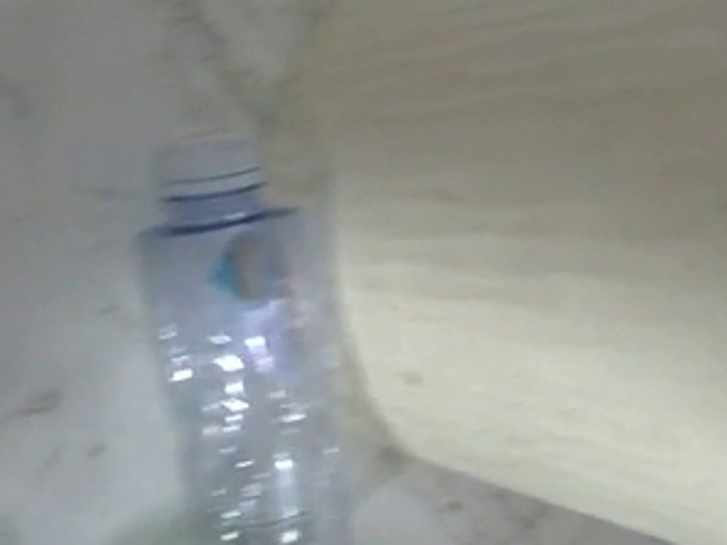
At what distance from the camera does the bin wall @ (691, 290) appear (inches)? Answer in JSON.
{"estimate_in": 9.2}
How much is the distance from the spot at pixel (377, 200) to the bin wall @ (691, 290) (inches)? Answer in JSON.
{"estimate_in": 4.7}
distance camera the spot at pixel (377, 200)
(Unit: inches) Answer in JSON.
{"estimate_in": 12.7}
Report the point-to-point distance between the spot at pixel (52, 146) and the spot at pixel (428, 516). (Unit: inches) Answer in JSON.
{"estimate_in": 9.9}
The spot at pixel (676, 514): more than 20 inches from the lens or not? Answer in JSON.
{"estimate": false}
